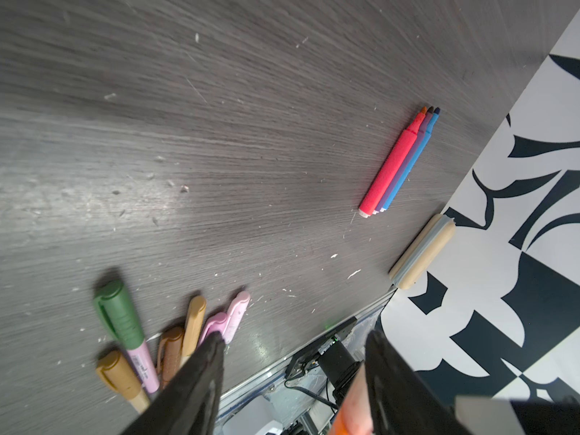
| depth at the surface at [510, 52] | 0.313 metres. |
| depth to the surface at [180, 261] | 0.169 metres. |
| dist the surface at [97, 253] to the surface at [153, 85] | 0.088 metres. |
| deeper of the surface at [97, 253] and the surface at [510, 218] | The surface at [510, 218]. |
